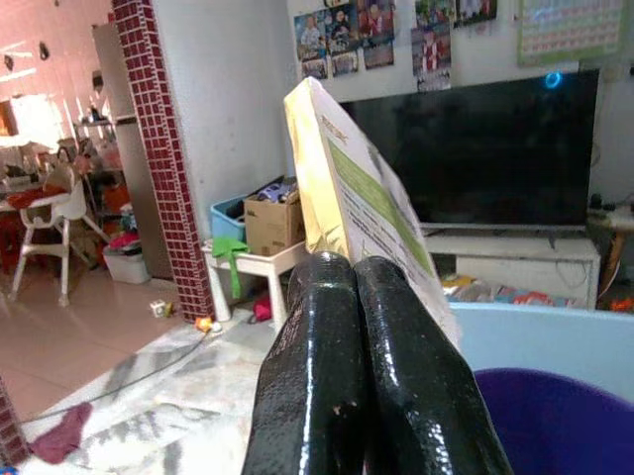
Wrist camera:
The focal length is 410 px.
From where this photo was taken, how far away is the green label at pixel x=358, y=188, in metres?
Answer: 0.132 m
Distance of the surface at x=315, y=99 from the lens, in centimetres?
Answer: 14.1 cm
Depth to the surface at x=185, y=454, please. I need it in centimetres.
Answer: 121.5 cm
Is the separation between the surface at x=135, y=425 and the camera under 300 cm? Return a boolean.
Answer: true
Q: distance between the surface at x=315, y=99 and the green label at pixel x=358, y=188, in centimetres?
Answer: 3.6 cm
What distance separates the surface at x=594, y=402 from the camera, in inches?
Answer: 19.2 in
